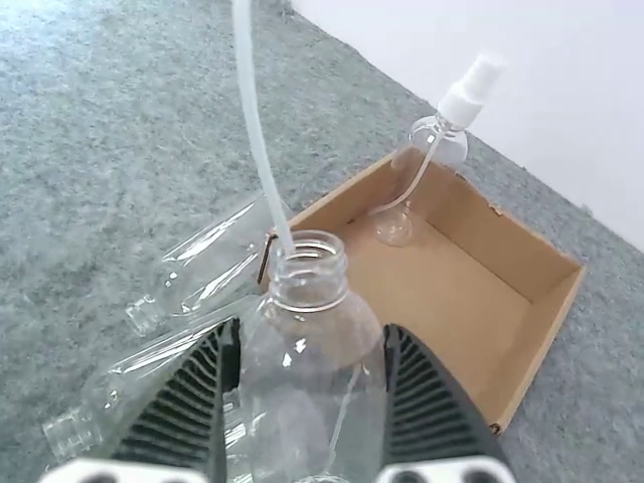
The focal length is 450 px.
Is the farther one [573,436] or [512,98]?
[512,98]

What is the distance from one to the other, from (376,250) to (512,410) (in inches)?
5.98

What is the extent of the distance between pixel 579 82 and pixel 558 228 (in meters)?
0.136

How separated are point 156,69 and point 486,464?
433mm

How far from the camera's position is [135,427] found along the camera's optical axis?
8.5 centimetres

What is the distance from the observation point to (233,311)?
285 mm

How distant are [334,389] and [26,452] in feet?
0.581

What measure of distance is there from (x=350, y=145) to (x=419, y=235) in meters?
0.116

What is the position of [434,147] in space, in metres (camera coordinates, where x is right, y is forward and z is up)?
(0.066, 0.295, 0.062)

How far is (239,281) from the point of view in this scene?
299 millimetres

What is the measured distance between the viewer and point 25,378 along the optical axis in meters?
0.230

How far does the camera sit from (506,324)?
340 mm

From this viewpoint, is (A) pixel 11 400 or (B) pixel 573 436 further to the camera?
(B) pixel 573 436

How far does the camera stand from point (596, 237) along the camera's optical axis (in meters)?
0.448

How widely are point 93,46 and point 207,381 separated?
418 millimetres

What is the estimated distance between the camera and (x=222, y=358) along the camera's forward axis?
0.114 meters

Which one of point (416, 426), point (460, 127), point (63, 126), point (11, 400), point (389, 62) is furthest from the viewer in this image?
point (389, 62)

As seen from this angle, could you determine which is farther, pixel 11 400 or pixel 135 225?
pixel 135 225

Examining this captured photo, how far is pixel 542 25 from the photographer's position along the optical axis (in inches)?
16.29

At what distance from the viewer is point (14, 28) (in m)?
0.399

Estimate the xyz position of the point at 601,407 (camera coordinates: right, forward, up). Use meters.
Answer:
(0.193, 0.326, -0.118)

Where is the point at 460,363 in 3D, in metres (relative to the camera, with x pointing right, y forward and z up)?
(0.087, 0.308, -0.082)

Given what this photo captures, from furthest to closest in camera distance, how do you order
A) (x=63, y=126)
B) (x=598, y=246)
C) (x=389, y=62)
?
(x=389, y=62), (x=598, y=246), (x=63, y=126)
